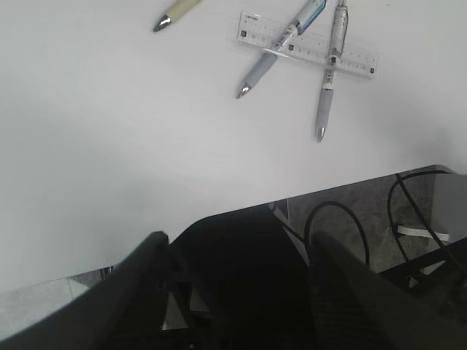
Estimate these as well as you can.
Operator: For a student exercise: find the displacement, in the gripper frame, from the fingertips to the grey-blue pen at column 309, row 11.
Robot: right 0.069 m, up 0.086 m, forward 0.281 m
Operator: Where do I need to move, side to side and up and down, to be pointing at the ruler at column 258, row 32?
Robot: right 0.019 m, up 0.067 m
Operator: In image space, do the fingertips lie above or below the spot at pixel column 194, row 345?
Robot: above
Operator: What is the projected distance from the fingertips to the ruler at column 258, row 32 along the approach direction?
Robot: 0.260 m
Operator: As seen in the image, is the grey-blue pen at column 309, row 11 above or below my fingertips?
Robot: above
